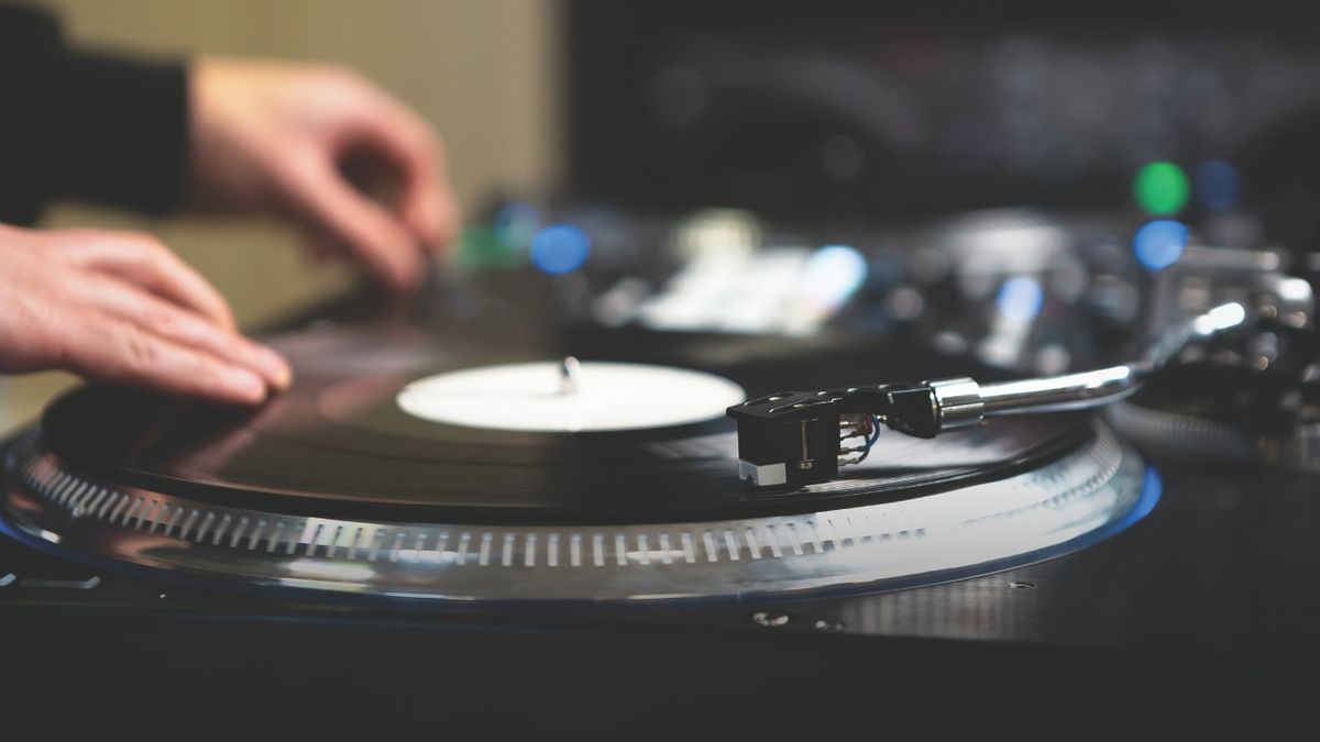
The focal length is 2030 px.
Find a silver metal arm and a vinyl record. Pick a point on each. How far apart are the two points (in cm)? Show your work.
Silver metal arm: pixel (1080, 385), depth ≈ 53.0 cm
Vinyl record: pixel (502, 451), depth ≈ 53.8 cm
Difference in the image plane ≈ 15.3 cm
Depth difference = 53.8 - 53.0 = 0.8 cm
Distance = √(difference in the image plane² + depth difference²) = √(15.3² + 0.8²) = 15.3 cm
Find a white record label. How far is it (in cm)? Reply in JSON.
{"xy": [570, 398], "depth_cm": 62.7}
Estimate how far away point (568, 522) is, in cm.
48.1
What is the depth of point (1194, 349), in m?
0.599
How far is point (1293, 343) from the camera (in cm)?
57.8
